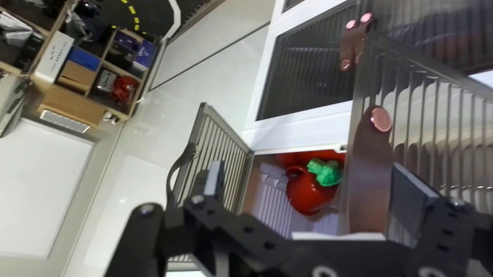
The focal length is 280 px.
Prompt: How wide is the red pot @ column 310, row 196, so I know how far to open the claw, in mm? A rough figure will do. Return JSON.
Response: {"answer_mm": 91}

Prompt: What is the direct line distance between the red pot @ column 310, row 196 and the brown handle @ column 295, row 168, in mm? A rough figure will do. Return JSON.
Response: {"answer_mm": 65}

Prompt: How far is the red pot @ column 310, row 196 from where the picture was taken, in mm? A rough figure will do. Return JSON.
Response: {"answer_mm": 580}

